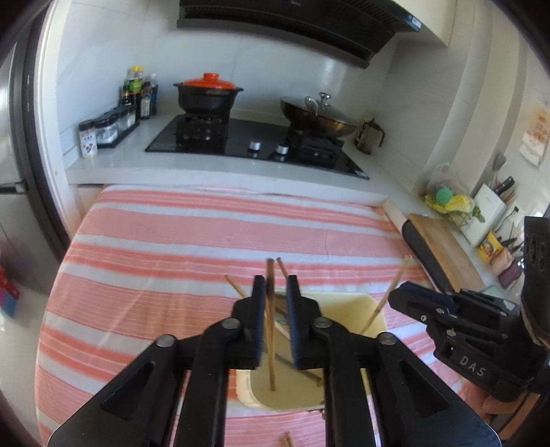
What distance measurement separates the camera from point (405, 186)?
0.807 m

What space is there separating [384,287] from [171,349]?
0.460m

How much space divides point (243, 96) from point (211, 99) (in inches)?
14.34

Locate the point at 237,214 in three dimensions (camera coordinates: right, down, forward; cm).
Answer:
(-8.2, -3.0, 48.0)

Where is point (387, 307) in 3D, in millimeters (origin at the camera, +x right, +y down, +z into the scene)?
(238, 167, 373)

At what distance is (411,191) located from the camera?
0.774 m

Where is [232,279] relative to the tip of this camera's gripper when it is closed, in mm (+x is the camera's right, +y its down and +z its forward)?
(-70, 54, 224)

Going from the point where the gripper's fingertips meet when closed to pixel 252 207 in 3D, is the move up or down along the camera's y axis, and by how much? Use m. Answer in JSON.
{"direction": "up", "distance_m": 0.084}

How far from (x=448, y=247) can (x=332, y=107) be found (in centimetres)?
65.9

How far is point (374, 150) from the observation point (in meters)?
0.995

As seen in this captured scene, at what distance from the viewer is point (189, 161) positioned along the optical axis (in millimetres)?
509

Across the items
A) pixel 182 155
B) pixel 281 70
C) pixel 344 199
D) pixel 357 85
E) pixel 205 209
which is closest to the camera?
pixel 205 209

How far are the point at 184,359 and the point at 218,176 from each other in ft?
1.607

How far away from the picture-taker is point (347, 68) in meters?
0.808

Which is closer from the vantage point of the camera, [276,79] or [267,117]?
[276,79]

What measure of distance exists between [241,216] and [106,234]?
1.010 feet

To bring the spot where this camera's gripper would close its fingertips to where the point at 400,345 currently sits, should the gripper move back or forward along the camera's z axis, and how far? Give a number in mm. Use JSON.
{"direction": "back", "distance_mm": 72}

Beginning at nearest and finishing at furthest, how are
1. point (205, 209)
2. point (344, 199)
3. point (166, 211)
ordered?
point (166, 211) < point (205, 209) < point (344, 199)

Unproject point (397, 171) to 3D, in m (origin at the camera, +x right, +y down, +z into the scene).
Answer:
(0.584, -0.263, 0.848)

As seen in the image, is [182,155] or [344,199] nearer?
[182,155]

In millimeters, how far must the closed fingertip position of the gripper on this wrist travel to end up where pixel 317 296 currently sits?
121

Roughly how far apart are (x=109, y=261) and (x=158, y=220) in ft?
0.469

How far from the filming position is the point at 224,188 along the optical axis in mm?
529

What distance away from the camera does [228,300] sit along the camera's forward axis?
32.2cm

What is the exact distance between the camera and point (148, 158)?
0.484 metres

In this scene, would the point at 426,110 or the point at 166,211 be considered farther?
the point at 426,110

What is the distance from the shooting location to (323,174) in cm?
63.9
